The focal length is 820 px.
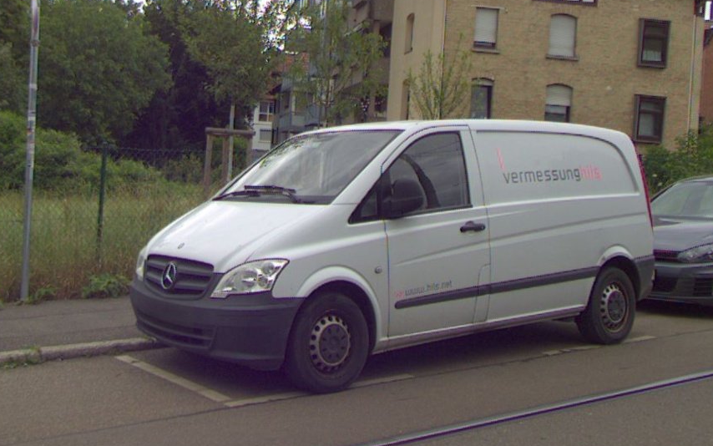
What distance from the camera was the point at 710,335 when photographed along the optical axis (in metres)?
7.89

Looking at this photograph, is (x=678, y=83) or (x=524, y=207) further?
(x=678, y=83)

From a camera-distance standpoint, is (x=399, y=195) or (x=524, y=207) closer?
(x=399, y=195)

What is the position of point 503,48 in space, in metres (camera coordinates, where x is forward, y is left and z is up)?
(36.80, -6.20, 7.24)

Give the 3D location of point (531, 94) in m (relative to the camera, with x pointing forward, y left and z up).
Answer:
(37.23, -7.37, 5.38)

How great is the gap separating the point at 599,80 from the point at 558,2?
3.67m

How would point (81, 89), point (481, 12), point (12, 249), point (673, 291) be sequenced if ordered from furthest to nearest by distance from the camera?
point (81, 89) > point (481, 12) > point (673, 291) > point (12, 249)

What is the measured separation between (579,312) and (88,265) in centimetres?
478

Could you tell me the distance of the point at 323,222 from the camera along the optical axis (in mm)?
5616

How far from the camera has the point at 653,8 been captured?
126ft

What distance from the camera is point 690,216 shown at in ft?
32.9

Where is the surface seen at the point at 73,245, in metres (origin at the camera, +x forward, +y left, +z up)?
(8.40, 2.98, -0.25)

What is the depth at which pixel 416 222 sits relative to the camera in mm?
6138

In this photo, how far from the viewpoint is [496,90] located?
36.8m

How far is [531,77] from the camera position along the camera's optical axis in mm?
37212

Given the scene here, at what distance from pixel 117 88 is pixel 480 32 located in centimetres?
2438

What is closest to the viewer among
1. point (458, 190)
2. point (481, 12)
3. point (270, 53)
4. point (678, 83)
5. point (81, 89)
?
point (458, 190)

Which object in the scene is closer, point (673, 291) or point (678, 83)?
point (673, 291)

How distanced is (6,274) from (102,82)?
42505 mm

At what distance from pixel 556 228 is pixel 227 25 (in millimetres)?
6006

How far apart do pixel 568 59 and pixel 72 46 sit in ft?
91.6

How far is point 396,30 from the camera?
39.6m

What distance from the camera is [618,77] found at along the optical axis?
126 ft
